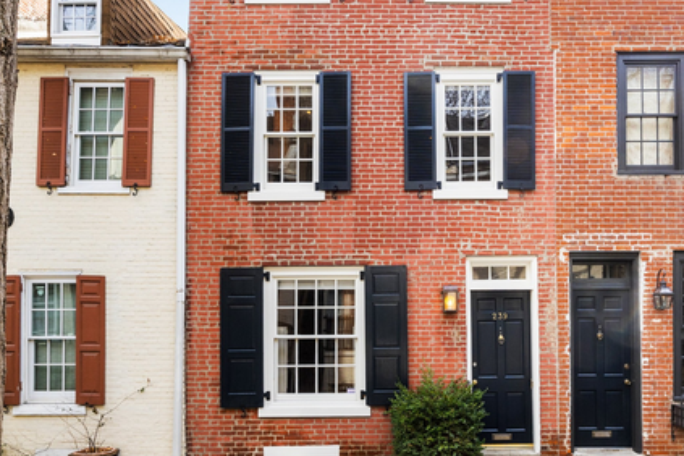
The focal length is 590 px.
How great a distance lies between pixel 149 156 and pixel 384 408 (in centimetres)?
480

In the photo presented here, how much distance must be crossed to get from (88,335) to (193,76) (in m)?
3.90

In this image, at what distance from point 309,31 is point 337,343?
4465 mm

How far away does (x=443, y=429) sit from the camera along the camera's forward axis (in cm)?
718

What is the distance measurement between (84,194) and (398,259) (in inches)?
177

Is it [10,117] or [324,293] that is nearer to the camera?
[10,117]

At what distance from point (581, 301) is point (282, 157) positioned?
4744 mm

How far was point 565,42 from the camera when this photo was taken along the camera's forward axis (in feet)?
26.6

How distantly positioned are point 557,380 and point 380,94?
4706 mm

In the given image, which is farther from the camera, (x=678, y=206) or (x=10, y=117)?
(x=678, y=206)

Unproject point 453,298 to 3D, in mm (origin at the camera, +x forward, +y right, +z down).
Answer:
(8002, 1542, 961)

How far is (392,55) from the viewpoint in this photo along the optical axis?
27.0 ft

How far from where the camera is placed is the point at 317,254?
825 centimetres

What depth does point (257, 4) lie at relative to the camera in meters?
8.36

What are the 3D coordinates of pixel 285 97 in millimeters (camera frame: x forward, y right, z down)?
(8502, -808, -1893)

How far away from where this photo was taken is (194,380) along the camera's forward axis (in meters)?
8.32

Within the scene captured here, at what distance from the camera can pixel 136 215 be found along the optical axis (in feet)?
27.6

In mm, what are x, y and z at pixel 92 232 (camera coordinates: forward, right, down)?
(8443, -3472, 47)

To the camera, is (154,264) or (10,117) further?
(154,264)

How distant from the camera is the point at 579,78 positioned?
26.5 ft

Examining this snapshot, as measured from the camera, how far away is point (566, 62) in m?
8.11
